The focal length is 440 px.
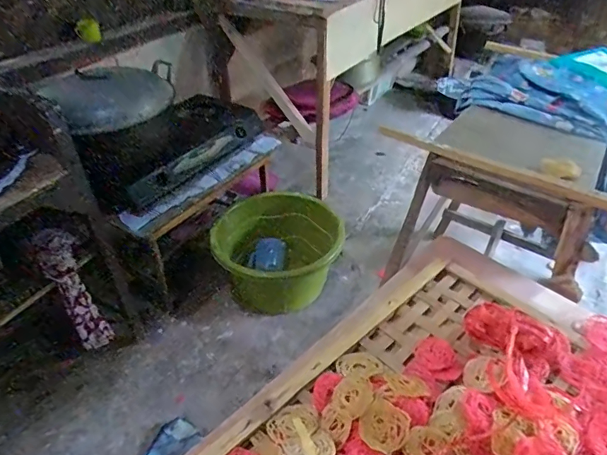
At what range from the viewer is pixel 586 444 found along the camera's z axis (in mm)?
577

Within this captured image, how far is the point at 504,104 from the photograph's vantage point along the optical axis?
1098mm

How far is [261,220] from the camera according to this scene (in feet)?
6.064

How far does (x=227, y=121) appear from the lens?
67.09 inches

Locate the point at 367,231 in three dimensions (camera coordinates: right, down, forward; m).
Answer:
(0.321, 0.019, 2.202)

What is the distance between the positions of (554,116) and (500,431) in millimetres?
809

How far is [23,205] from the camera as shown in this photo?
3.486ft

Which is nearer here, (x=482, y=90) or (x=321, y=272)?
(x=482, y=90)

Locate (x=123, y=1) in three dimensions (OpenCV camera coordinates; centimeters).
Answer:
(-54.9, -69.0, 134.4)

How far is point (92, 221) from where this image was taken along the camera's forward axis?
1.343 meters

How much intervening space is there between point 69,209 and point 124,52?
63.1 cm

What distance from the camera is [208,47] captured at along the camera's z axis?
2.152m

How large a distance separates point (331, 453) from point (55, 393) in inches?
49.54

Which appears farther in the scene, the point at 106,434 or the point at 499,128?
the point at 106,434

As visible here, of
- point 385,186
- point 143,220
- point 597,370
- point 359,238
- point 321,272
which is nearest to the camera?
point 597,370

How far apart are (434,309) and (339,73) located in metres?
1.415

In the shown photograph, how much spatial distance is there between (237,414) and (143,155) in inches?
40.26

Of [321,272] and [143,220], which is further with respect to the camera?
[321,272]

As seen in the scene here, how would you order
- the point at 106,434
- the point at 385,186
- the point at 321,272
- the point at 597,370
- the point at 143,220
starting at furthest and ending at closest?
the point at 385,186, the point at 321,272, the point at 143,220, the point at 106,434, the point at 597,370

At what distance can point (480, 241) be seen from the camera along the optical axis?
1939 mm

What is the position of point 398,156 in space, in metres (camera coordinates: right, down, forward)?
(0.550, -0.409, 2.546)

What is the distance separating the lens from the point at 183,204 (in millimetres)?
1635

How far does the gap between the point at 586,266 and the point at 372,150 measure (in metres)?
1.202
